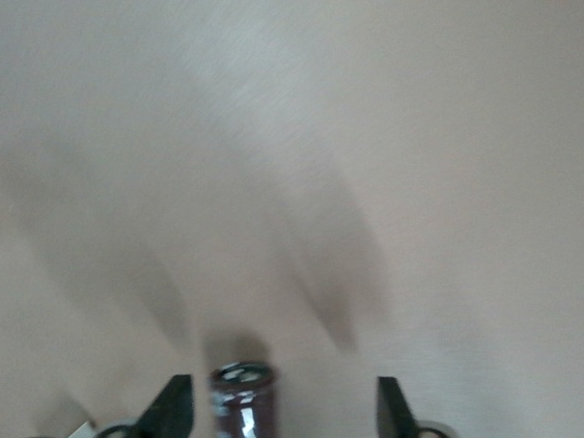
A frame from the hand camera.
Lining up the fingers on the electrolytic capacitor seen at (x=242, y=386) means moving them 1.7 centimeters left and 0.7 centimeters up.
